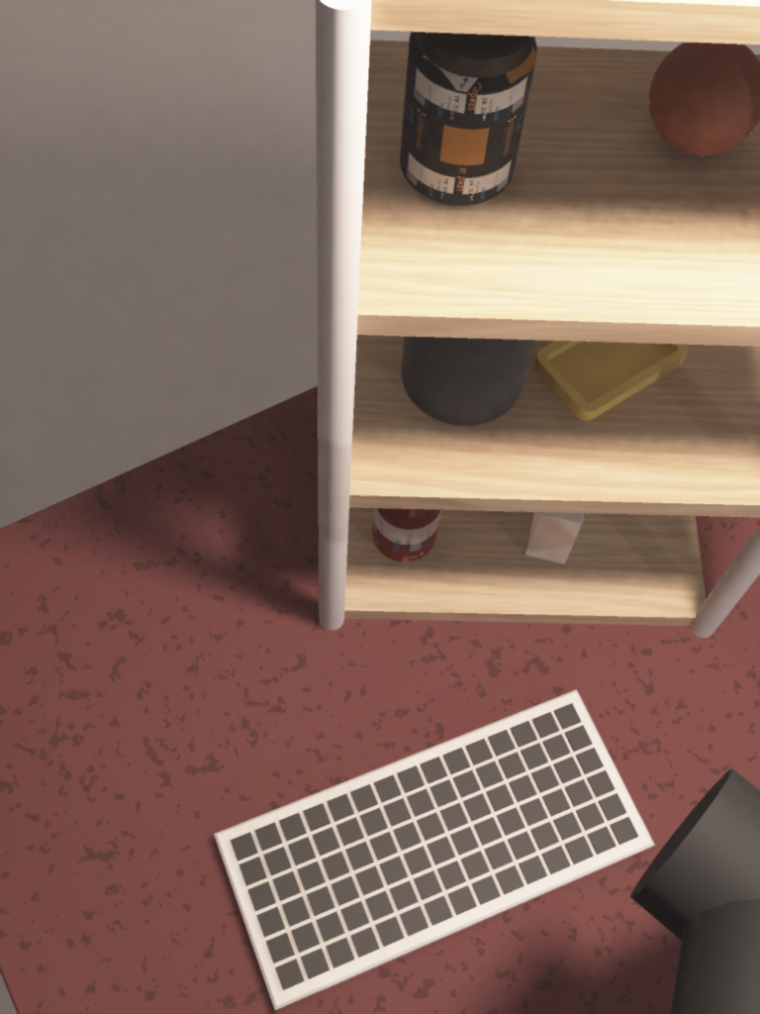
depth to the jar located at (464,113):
0.591 m
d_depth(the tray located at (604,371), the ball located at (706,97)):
0.216 m
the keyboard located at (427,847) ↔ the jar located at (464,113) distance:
0.535 m
